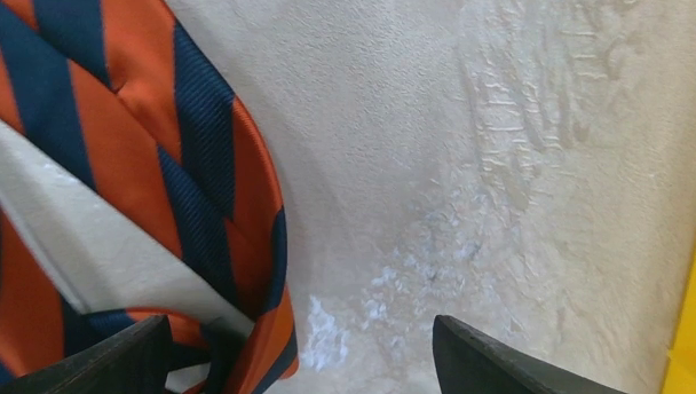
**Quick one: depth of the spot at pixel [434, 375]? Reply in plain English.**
8.0 in, roughly.

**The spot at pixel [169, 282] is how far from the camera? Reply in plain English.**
The camera is 6.9 in from the spot at pixel [169, 282].

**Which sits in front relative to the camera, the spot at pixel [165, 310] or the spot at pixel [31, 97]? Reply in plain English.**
The spot at pixel [31, 97] is nearer the lens.

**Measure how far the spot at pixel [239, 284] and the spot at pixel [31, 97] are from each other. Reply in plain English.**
Roughly 3.6 in.

